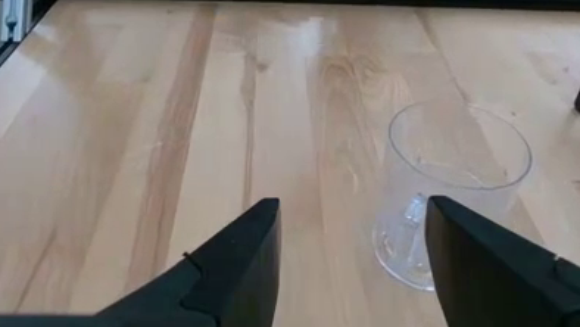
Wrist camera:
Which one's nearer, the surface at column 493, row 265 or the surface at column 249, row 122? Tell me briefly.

The surface at column 493, row 265 sits closer.

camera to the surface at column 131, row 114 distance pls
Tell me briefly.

It's 38.6 cm away.

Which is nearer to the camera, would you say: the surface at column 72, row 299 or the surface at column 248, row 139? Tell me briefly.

I'd say the surface at column 72, row 299.

